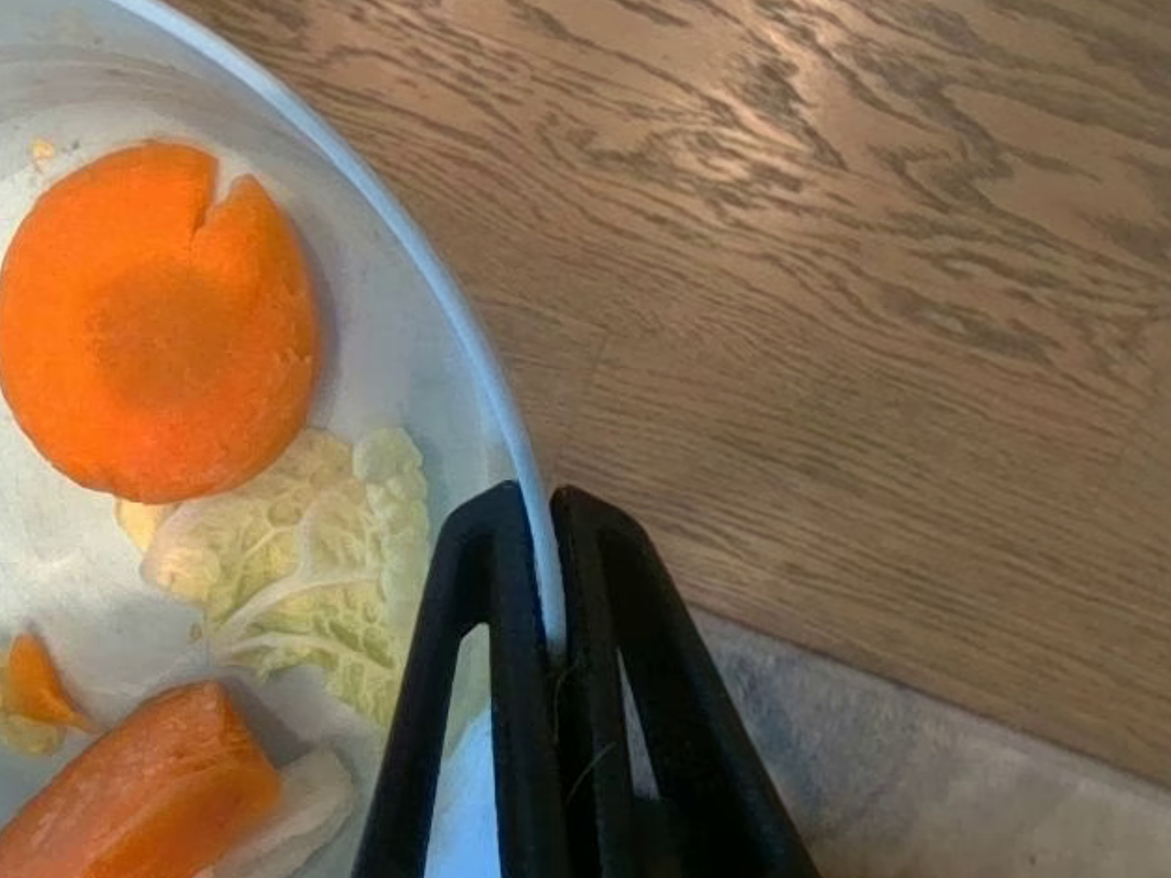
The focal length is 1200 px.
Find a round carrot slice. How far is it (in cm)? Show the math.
Location: (154, 307)
Opposite edges: (119, 151), (185, 498)
Apparent size = sqrt((185 - 119)^2 + (498 - 151)^2) = 353 px
True size: about 4.1 cm
Depth = focal length * true size / apparent size = 1200 * 4.1 / 353 = 13.9 cm
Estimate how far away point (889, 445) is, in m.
0.71
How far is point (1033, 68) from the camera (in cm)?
64.4
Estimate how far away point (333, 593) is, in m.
0.15
